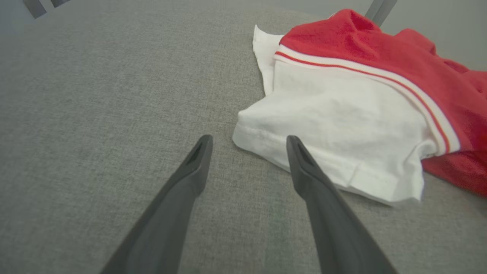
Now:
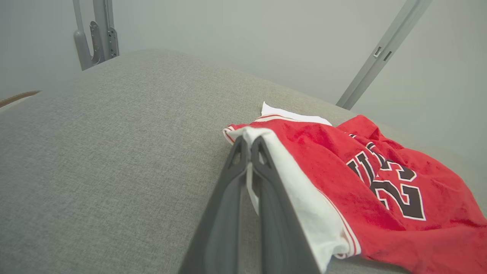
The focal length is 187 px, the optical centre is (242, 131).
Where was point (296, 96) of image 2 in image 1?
[305, 17]
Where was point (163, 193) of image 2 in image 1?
[92, 201]
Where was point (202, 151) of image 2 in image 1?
[159, 119]
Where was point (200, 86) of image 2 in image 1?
[160, 21]
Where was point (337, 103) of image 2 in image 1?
hidden
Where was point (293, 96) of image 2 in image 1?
[302, 18]
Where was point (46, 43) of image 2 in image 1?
out of view
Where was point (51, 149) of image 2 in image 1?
out of view
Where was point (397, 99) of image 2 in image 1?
[436, 12]
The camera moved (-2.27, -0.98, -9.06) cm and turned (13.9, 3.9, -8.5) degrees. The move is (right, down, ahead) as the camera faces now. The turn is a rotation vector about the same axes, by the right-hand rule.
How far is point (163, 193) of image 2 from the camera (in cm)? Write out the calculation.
Match in image 1: (92, 201)
Lens distortion: too large to triangulate
Estimated depth: about 17.6 cm
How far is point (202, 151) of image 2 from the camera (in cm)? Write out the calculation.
Match in image 1: (159, 119)
Lens distortion: small
With the camera's turn undone = (159, 119) rotated by (-13.9, -3.9, 8.5) degrees = (142, 151)
Disparity in x = 142 - 202 = -60 px
Pixels from centre = 142 - 242 = -100 px
Depth = (focal length * move right - pixels from centre * move ahead) / disparity = (187 * (-2.27) - (-100) * (-9.06)) / (-60) = (-424.49 - 906) / (-60) = -1330.49 / (-60) = 22.2 cm
